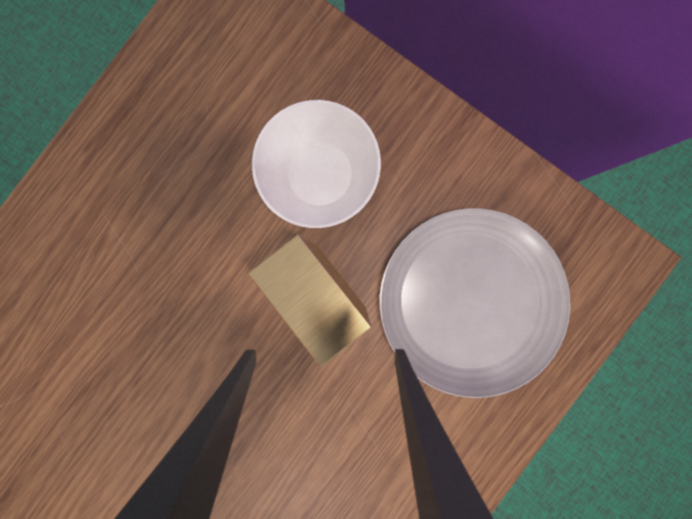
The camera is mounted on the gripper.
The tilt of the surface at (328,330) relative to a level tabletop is 0 degrees.
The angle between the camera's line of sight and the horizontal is 88 degrees.
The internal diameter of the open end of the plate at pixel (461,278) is 197 millimetres.
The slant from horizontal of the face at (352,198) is 53 degrees.
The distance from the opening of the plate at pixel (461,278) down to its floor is 18 millimetres.
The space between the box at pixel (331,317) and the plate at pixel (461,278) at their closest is 14 millimetres.
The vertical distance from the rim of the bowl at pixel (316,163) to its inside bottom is 39 millimetres.
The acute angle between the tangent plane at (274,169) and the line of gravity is 38 degrees.
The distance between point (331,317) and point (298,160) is 213 millimetres.
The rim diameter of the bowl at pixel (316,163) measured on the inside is 126 millimetres.
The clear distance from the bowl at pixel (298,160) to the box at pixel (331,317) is 15 millimetres.
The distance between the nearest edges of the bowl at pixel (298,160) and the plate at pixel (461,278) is 57 millimetres.
